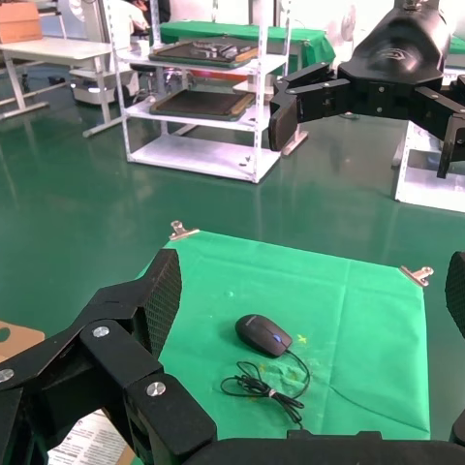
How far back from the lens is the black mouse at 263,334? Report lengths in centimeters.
69.8
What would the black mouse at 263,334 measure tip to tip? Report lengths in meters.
0.097
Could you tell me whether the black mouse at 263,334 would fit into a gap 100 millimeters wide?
yes
